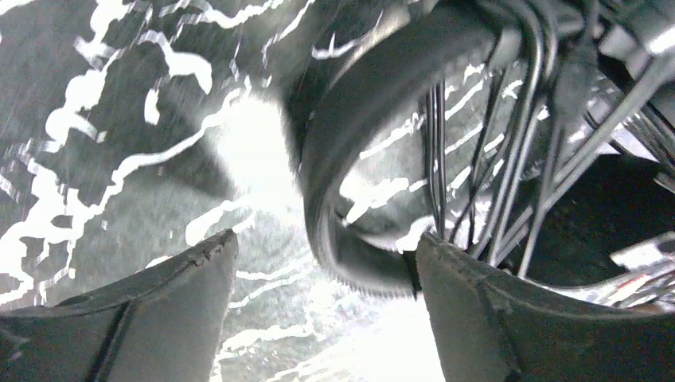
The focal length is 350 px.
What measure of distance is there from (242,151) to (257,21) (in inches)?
2.03

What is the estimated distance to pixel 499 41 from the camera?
0.09m

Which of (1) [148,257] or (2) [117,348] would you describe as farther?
(1) [148,257]

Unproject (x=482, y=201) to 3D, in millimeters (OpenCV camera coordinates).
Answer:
(95, 5, 214)

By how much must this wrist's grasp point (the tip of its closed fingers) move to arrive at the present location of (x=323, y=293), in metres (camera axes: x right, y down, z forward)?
(-0.003, 0.051, 0.089)

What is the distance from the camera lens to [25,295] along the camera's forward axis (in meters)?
0.17

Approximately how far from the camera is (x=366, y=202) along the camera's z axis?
18.6 cm

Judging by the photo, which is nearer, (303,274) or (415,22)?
(415,22)

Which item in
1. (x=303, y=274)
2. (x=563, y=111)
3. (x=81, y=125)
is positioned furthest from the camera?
(x=303, y=274)

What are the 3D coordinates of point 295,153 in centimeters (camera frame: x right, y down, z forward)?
(-1.6, -1.8, 15.1)

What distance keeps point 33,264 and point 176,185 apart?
0.08 m

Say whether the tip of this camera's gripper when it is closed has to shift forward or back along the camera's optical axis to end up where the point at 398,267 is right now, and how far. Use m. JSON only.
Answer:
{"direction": "forward", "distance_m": 0.042}

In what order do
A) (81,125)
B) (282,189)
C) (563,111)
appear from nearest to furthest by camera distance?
(563,111) → (81,125) → (282,189)

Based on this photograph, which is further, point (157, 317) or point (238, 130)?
point (238, 130)

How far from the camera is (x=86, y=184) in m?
0.13

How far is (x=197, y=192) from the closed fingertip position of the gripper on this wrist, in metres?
0.06

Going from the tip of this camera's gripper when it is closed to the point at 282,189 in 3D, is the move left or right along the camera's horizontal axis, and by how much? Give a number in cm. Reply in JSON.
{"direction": "left", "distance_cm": 2.1}

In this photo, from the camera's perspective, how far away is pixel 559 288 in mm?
169

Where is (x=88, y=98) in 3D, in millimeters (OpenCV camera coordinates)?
(-80, -32, 112)

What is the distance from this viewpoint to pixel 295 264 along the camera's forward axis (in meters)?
0.21

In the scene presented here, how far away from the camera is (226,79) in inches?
4.74

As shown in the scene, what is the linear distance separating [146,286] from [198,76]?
7.2 centimetres

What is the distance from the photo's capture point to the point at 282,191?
0.537ft

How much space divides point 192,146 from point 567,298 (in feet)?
0.42

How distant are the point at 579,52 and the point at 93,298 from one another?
0.435ft

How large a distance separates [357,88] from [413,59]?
0.02 meters

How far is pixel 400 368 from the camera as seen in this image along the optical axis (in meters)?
0.41
